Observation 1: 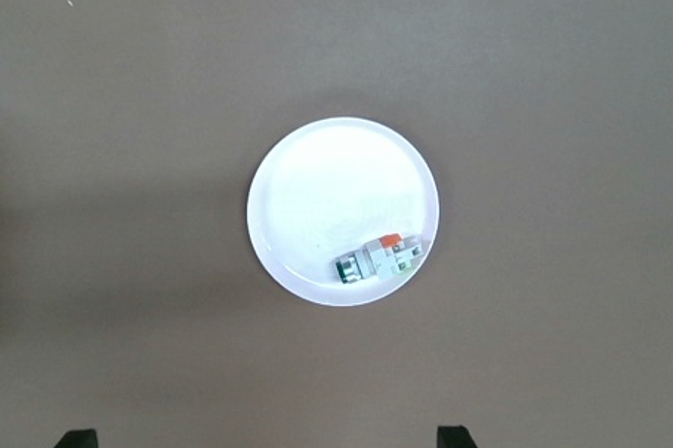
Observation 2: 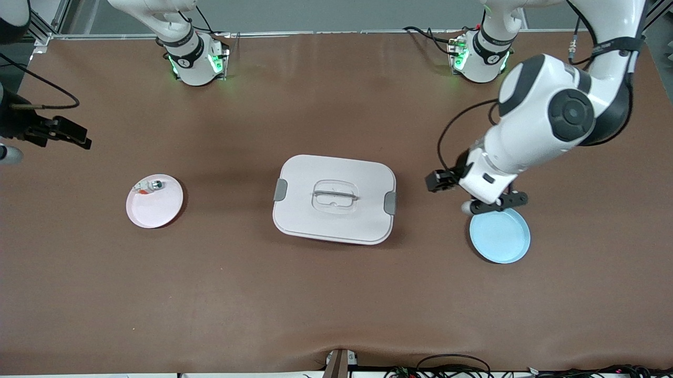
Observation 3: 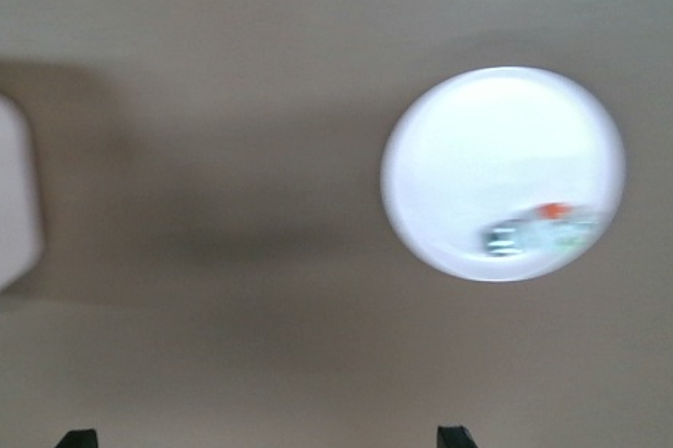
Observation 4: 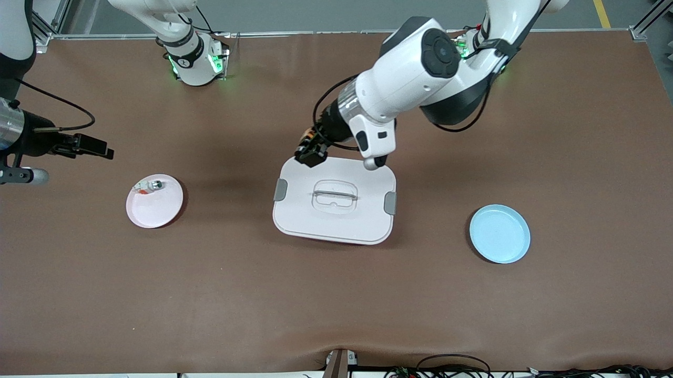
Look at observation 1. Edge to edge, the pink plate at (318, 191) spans 18.6 cm.
